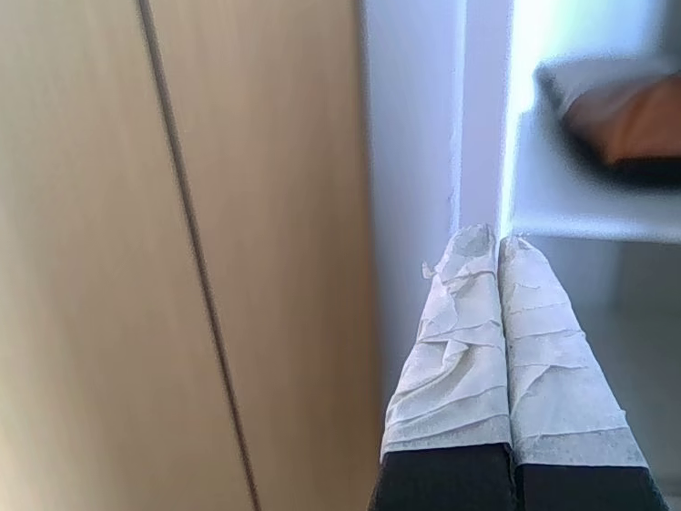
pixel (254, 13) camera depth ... 409 mm
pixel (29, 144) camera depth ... 493 mm
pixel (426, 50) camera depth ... 545 mm
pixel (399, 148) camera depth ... 600 mm
